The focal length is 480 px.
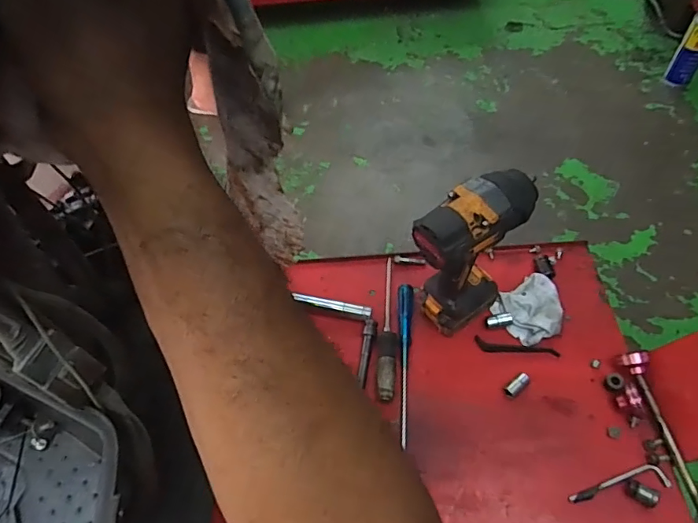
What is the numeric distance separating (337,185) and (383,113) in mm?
269

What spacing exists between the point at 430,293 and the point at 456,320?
5.9 cm

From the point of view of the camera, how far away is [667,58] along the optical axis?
4.370 ft

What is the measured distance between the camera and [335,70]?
1.414 m

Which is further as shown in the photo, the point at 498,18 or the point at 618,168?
the point at 498,18

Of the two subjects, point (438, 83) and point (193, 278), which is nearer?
point (193, 278)

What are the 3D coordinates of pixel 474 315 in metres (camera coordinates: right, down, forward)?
(0.198, 0.087, 0.752)

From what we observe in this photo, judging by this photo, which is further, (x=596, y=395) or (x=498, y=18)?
(x=498, y=18)

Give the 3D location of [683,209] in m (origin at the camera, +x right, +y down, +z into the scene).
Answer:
(0.725, -0.112, 1.036)

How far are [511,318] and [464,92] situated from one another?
787 millimetres

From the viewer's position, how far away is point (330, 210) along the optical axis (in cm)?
113.1

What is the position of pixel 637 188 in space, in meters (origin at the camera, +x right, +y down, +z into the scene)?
(0.658, -0.166, 1.094)

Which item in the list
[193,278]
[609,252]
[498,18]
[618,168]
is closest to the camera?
[193,278]

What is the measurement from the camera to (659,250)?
38.93 inches

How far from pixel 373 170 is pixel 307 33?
0.617 metres

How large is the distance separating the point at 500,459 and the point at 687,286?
0.584 meters

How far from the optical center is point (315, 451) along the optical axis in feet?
0.635

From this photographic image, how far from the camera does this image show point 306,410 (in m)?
0.196

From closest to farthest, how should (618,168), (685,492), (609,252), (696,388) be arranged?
(685,492) < (696,388) < (609,252) < (618,168)

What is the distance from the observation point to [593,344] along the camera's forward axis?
0.721 m

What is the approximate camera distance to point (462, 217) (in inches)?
21.73

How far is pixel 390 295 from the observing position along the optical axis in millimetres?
797

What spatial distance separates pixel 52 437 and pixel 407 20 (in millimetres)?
1507
